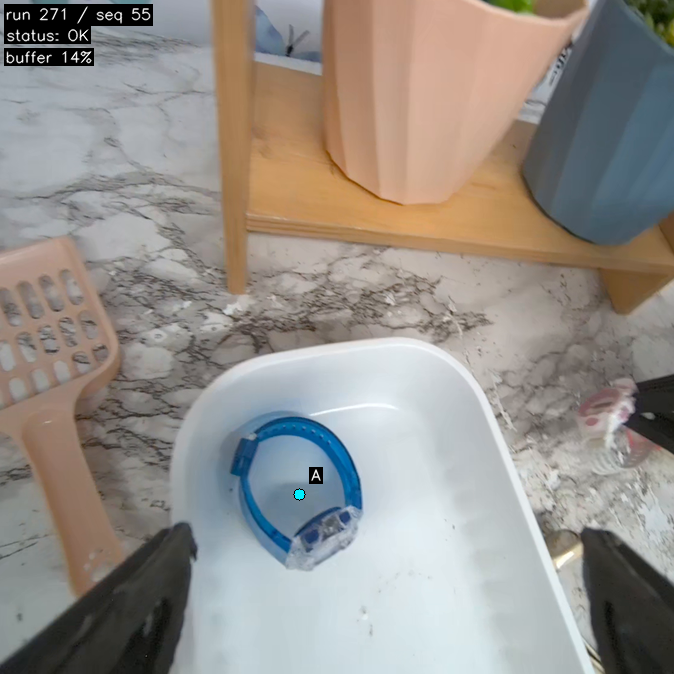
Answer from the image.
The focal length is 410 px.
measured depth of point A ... 23.8 centimetres.
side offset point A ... 4.9 centimetres left.
